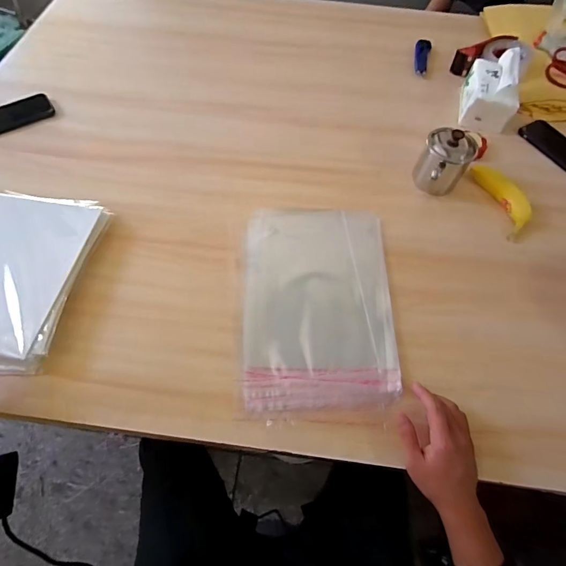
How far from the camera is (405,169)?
725 millimetres

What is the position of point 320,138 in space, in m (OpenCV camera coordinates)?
(0.080, -0.310, 0.775)

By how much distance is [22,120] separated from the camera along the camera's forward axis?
2.512 feet

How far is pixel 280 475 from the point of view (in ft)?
3.905

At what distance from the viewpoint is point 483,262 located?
63.2 centimetres

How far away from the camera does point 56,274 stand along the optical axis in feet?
2.076

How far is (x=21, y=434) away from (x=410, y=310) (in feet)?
4.538

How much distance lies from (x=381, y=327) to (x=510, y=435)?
0.838ft

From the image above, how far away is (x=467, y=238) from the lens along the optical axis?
2.122 feet

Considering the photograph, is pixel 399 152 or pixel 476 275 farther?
pixel 399 152

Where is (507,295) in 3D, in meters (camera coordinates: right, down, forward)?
(0.383, 0.021, 0.616)

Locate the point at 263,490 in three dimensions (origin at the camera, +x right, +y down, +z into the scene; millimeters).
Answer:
(-62, 675, 1178)

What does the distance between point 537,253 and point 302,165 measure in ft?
1.591

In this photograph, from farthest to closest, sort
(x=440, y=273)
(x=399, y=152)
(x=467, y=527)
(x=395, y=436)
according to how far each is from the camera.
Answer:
(x=399, y=152) > (x=440, y=273) > (x=395, y=436) > (x=467, y=527)

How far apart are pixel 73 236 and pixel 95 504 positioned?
3.154 feet

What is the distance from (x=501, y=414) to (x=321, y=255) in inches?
14.93

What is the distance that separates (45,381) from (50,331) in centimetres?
7.1

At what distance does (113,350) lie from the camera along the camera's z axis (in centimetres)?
54.9

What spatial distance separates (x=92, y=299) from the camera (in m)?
0.572

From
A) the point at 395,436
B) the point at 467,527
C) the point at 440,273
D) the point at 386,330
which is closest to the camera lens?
the point at 467,527

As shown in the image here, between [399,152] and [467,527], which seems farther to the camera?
[399,152]

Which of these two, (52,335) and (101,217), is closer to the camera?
(52,335)

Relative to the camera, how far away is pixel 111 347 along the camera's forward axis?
0.551 meters
